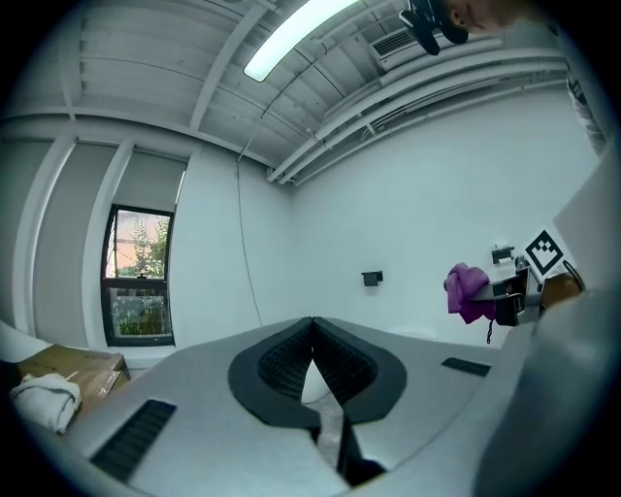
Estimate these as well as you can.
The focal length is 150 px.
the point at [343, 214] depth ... 5.6 feet
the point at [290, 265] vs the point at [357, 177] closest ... the point at [357, 177]
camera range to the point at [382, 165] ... 4.6 feet
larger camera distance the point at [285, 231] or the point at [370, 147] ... the point at [285, 231]
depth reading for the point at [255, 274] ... 5.5 feet
